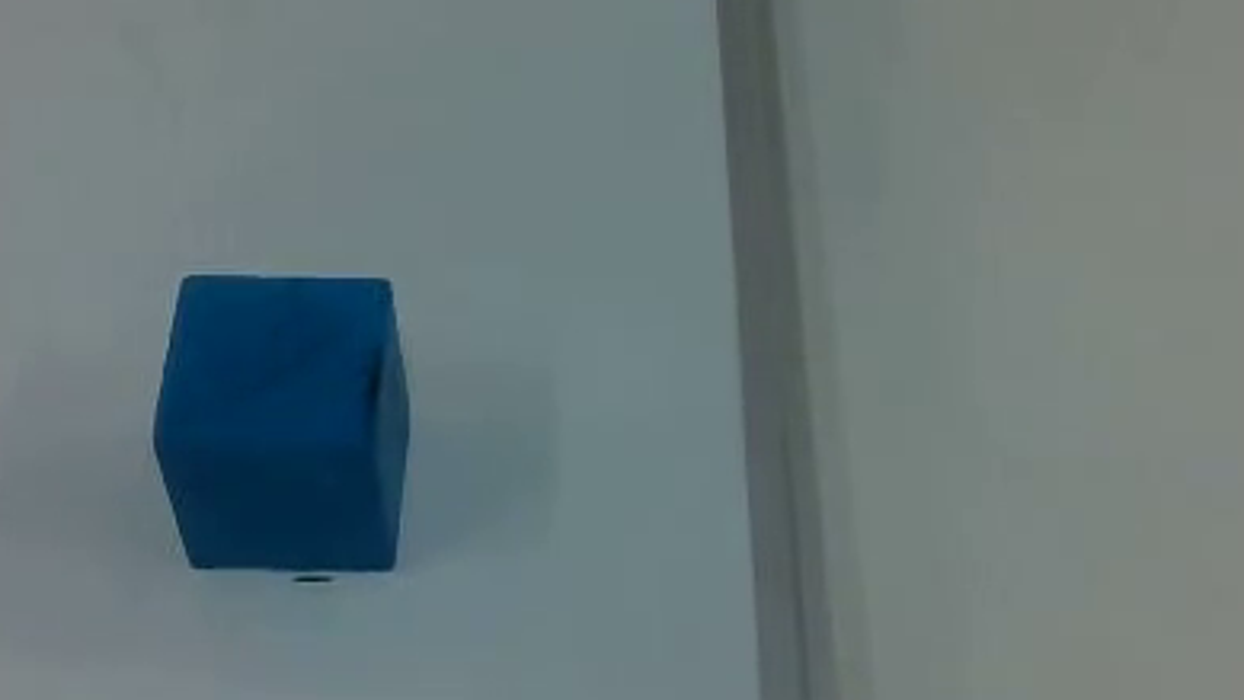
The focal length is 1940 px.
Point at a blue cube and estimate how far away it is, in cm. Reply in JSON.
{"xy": [286, 394], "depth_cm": 41.8}
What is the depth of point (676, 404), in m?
0.48
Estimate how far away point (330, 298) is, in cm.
43.5
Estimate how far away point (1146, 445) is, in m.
0.47
